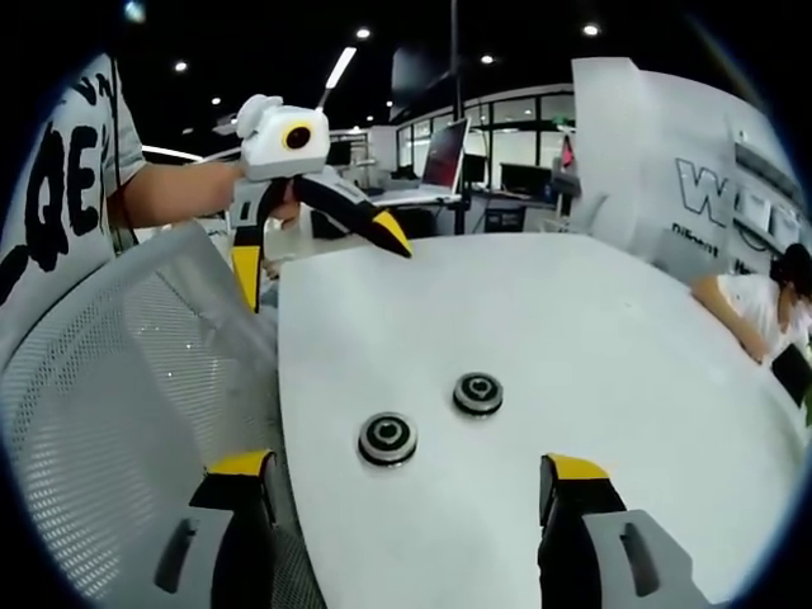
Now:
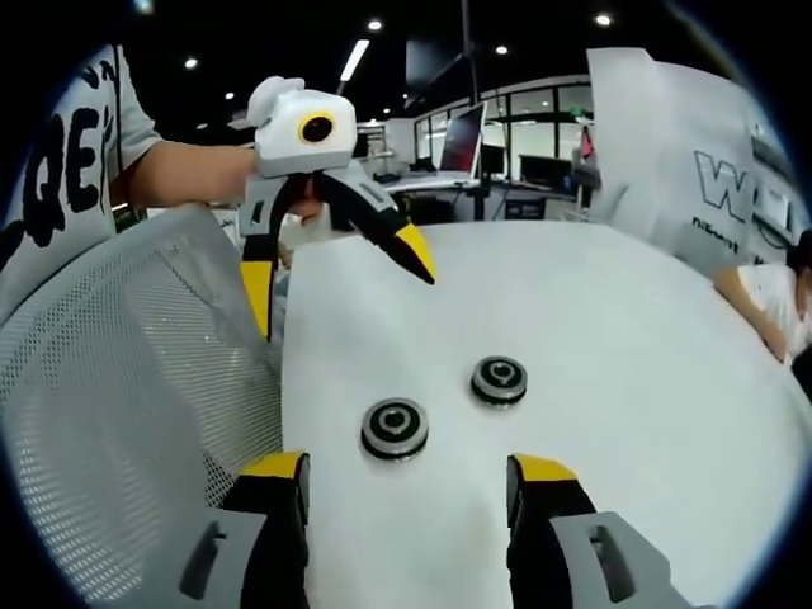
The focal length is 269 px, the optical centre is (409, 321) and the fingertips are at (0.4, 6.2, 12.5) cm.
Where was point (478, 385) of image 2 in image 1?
[460, 399]
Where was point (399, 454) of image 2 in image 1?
[392, 461]
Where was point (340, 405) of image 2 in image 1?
[336, 418]
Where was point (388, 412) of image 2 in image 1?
[382, 425]
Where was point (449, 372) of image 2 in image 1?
[432, 386]
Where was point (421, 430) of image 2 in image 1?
[411, 440]
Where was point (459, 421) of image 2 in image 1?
[444, 432]
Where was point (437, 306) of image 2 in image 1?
[418, 319]
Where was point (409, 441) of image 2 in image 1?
[401, 449]
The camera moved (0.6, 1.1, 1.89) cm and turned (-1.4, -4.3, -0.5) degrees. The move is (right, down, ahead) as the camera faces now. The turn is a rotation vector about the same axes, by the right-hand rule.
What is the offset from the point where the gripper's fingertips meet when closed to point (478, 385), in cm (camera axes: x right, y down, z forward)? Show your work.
Match in image 1: (460, 399)
Lens distortion: small
With the camera's turn undone = (460, 399) rotated by (1.4, 4.3, 0.5) degrees = (480, 394)
Disparity in y = 394 − 385 = 9 px, too small to triangulate
Depth ≈ 18.4 cm
Right of the camera ≈ 5.0 cm
Down from the camera ≈ 4.6 cm
Offset = (right, down, depth) − fingertips = (5.0, 4.6, 18.4) − (0.4, 6.2, 12.5) = (4.6, -1.6, 5.9) cm
Between the fingers? no
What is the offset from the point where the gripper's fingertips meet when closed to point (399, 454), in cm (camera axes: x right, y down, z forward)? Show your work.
Match in image 1: (392, 461)
Lens distortion: too large to triangulate
Depth ≈ 14.6 cm
Right of the camera ≈ -0.6 cm
Down from the camera ≈ 7.9 cm
Offset = (right, down, depth) − fingertips = (-0.6, 7.9, 14.6) − (0.4, 6.2, 12.5) = (-1.0, 1.7, 2.1) cm
Between the fingers? no
